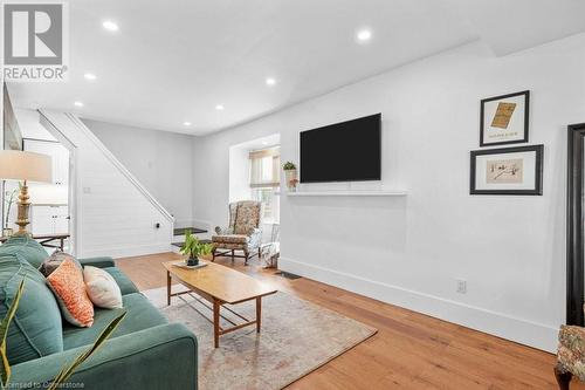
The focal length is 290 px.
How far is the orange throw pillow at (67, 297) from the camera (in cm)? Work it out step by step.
Endpoints: (59, 264), (90, 326)
Real span ≈ 39.7 cm
Span in pixels = √((90 - 59)² + (326 - 264)²) = 69 px
Depth = focal length · real span / span in pixels = 290 · 39.7 / 69 = 166.9 cm
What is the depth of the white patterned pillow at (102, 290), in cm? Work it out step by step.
Endpoints: (101, 268), (101, 308)
Real span ≈ 26.4 cm
Span in pixels = 308 - 268 = 40 px
Depth = focal length · real span / span in pixels = 290 · 26.4 / 40 = 191.4 cm
